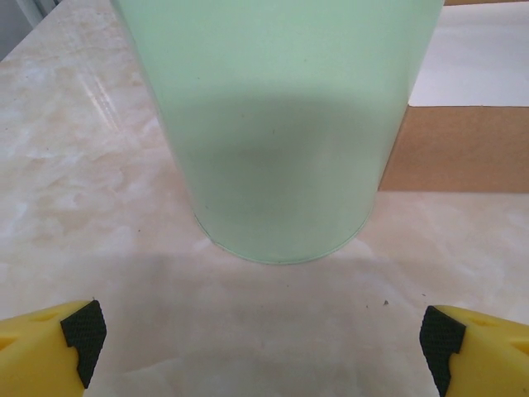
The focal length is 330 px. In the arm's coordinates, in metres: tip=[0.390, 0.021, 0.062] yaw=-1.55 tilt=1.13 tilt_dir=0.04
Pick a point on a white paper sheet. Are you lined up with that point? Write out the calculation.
White paper sheet: pixel (476, 61)
Where the gripper would land if it went straight down: (265, 361)
Gap right in the picture ≈ 0.153 m
Gap up in the picture ≈ 0.193 m
Picture right, in the arm's axes = (cos(yaw), sin(yaw)) = (cos(-1.55), sin(-1.55)) = (0.021, -1.000)
Picture up, in the arm's axes = (-sin(yaw), cos(yaw)) = (1.000, 0.021)
Move = gap right · picture right + gap up · picture up = 0.153 · (0.021, -1.000) + 0.193 · (1.000, 0.021) = (0.196, -0.149) m
New position = tip + move = (0.390, 0.021) + (0.196, -0.149) = (0.586, -0.128) m
Distance to move = √(0.196² + (-0.149)²) = 0.246 m
Lined up (within 0.02 m)? 0.246 ≥ 0.02, so no
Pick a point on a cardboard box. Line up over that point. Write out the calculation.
Cardboard box: pixel (449, 148)
Where the gripper would land if it went straight down: (265, 361)
Gap right in the picture ≈ 0.087 m
Gap up in the picture ≈ 0.082 m
Picture right, in the arm's axes = (cos(yaw), sin(yaw)) = (cos(-1.55), sin(-1.55)) = (0.021, -1.000)
Picture up, in the arm's axes = (-sin(yaw), cos(yaw)) = (1.000, 0.021)
Move = gap right · picture right + gap up · picture up = 0.087 · (0.021, -1.000) + 0.082 · (1.000, 0.021) = (0.084, -0.085) m
New position = tip + move = (0.390, 0.021) + (0.084, -0.085) = (0.474, -0.064) m
Distance to move = √(0.084² + (-0.085)²) = 0.120 m
Already lined up (within 0.02 m)? 0.120 ≥ 0.02, so no
